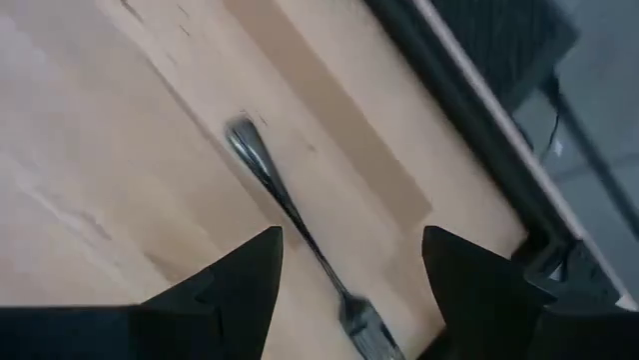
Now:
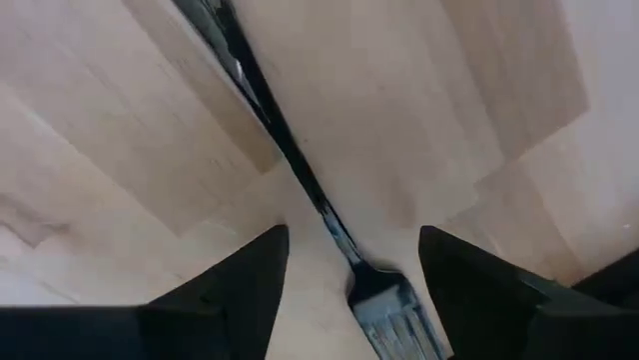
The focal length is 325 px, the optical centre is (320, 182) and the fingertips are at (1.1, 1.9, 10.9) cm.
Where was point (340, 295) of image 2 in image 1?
[336, 316]
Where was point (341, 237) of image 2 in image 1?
[334, 278]
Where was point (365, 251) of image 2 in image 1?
[347, 286]
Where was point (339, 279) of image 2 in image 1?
[332, 305]
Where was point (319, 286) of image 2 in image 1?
[316, 310]
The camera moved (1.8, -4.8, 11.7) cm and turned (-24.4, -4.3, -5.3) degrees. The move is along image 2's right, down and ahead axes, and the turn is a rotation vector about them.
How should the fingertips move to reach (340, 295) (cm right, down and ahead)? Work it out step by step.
Same point in image 1: (336, 316)
Lens distortion: small
Without the rotation = (336, 316) rotated by (24.4, 4.3, 5.3) degrees = (353, 173)
Disparity in y = 173 - 295 = -122 px
Pixels from centre = 173 - 182 = -9 px
Depth = (focal length * move down - pixels from centre * move ahead) / disparity = (325 * (-4.8) - (-9) * 11.7) / (-122) = (-1560 - (-105.3)) / (-122) = -1454.7 / (-122) = 11.9 cm
Right of the camera = (x - centre x) * depth / focal length = (340 - 320) * 11.9 / 325 = 0.7 cm
Down from the camera = (y - centre y) * depth / focal length = (295 - 182) * 11.9 / 325 = 4.1 cm
Offset = (right, down, depth) - fingertips = (0.7, 4.1, 11.9) - (1.1, 1.9, 10.9) = (-0.4, 2.2, 1.0) cm
If I closed now, would that point be between the fingertips? no
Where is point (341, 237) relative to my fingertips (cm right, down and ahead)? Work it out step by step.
Same point in image 1: (334, 278)
Lens distortion: small
Without the rotation = (334, 278) rotated by (24.4, 4.3, 5.3) degrees = (356, 139)
Disparity in y = 139 - 237 = -98 px
Pixels from centre = 139 - 182 = -43 px
Depth = (focal length * move down - pixels from centre * move ahead) / disparity = (325 * (-4.8) - (-43) * 11.7) / (-98) = (-1560 - (-503.1)) / (-98) = -1056.9 / (-98) = 10.8 cm
Right of the camera = (x - centre x) * depth / focal length = (341 - 320) * 10.8 / 325 = 0.7 cm
Down from the camera = (y - centre y) * depth / focal length = (237 - 182) * 10.8 / 325 = 1.8 cm
Offset = (right, down, depth) - fingertips = (0.7, 1.8, 10.8) - (1.1, 1.9, 10.9) = (-0.4, -0.1, -0.1) cm
If I closed now, would that point be between the fingertips? yes
